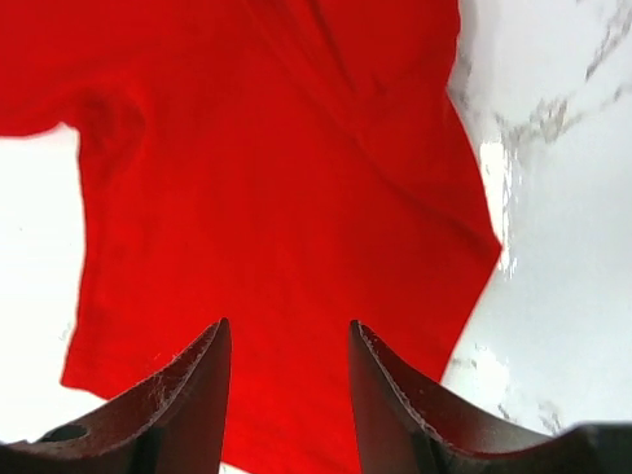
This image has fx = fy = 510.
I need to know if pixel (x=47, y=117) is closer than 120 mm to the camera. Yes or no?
no
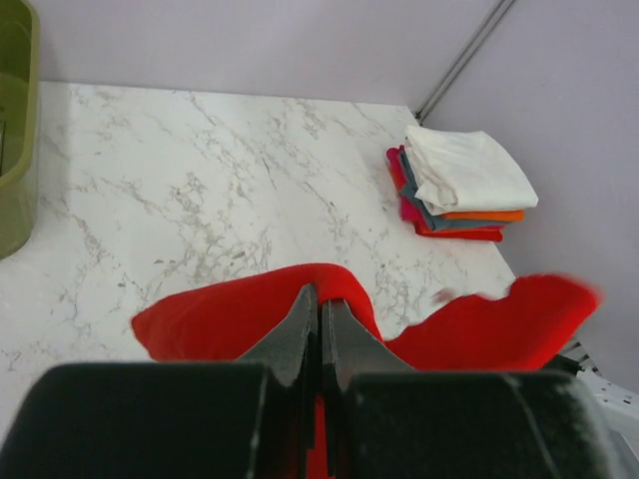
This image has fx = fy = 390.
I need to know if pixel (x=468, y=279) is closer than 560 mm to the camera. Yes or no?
no
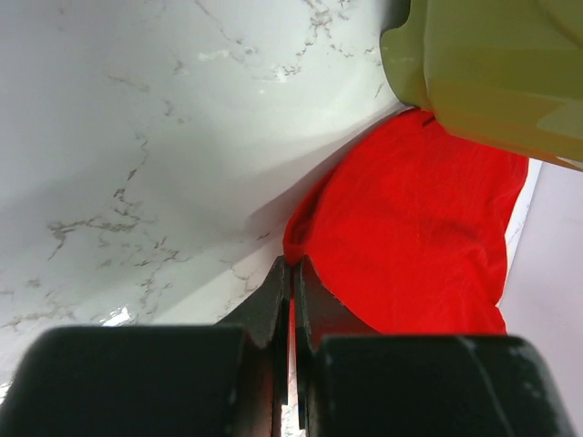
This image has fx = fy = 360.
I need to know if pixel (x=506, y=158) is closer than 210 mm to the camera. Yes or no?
no
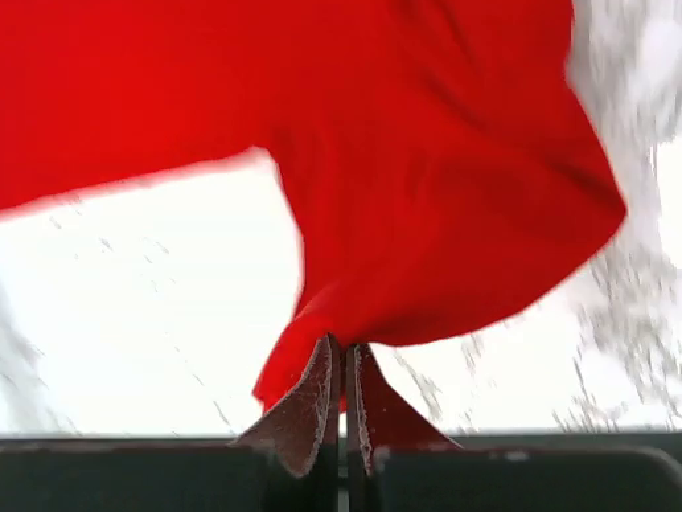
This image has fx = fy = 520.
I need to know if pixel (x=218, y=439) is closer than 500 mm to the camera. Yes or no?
yes
